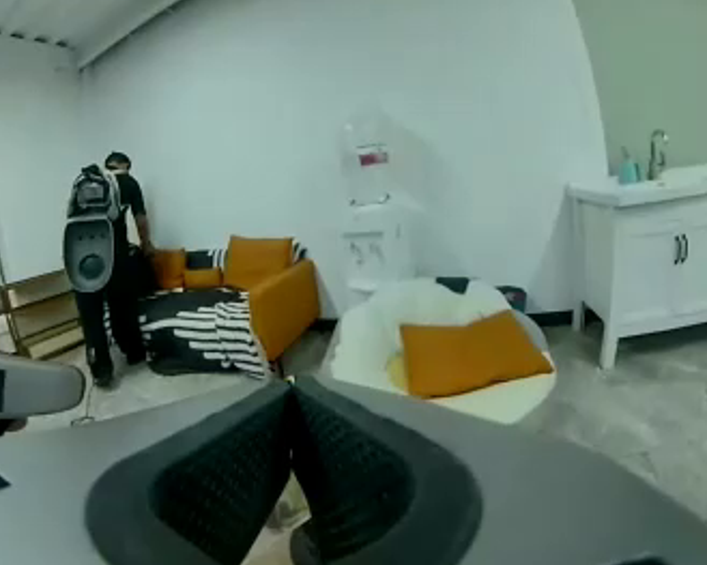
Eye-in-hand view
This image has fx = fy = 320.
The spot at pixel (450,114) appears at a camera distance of 5.3 feet.
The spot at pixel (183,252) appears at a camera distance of 7.5 feet.
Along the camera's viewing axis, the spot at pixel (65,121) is 6.8 feet out.
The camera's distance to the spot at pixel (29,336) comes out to 6.2 feet.
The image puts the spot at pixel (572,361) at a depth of 4.9 feet.
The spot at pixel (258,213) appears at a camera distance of 6.9 feet.
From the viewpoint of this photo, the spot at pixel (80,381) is 0.4 feet away.
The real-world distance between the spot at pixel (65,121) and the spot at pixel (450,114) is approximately 10.9 feet.
